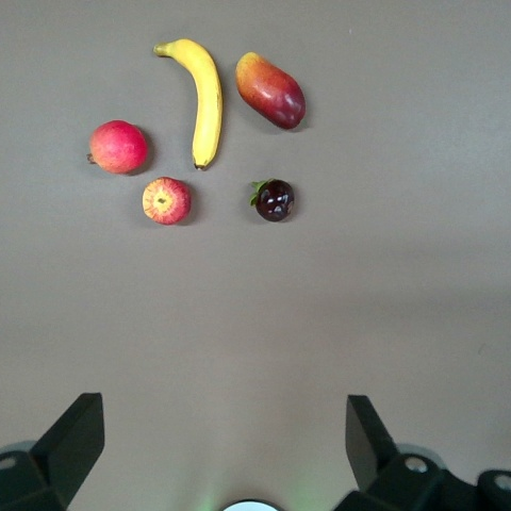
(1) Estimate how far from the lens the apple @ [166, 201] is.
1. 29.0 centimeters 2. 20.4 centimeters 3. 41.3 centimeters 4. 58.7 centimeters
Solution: 4. 58.7 centimeters
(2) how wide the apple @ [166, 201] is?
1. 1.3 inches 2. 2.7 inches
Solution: 2. 2.7 inches
